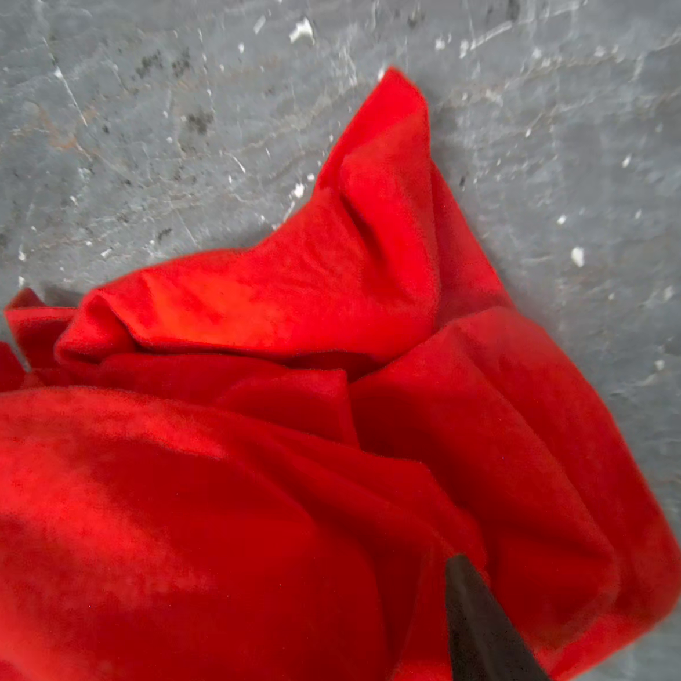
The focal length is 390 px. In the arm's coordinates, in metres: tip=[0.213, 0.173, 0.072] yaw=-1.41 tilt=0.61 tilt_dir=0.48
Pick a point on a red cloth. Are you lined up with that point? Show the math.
Red cloth: at (295, 385)
Spot straight below the gripper: (403, 501)
Offset right in the image ≈ -0.027 m
Offset up in the image ≈ 0.043 m
Image right, in the arm's axes = (cos(yaw), sin(yaw)) = (cos(-1.41), sin(-1.41)) = (0.160, -0.987)
Image up, in the arm's axes = (-sin(yaw), cos(yaw)) = (0.987, 0.160)
Move = offset right × image right + offset up × image up = -0.027 × (0.160, -0.987) + 0.043 × (0.987, 0.160) = (0.038, 0.034) m
Goal = tip + move = (0.213, 0.173) + (0.038, 0.034) = (0.251, 0.207) m
Length of the move = √(0.038² + 0.034²) = 0.051 m
Lined up (within 0.02 m)? 0.051 ≥ 0.02, so no
